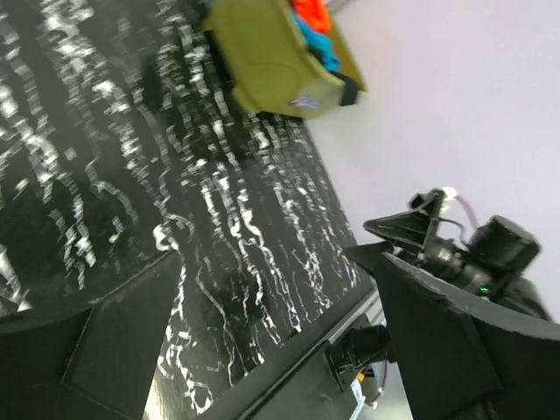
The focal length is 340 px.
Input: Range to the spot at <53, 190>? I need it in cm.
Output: approx. 31.3 centimetres
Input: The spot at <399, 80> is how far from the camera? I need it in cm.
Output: approx. 84.9 centimetres
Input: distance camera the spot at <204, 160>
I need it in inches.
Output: approx. 19.9 inches
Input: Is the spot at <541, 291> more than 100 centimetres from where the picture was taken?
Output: no
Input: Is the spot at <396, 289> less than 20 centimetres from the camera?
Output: yes
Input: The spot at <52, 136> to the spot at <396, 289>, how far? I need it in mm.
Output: approx. 355 millimetres
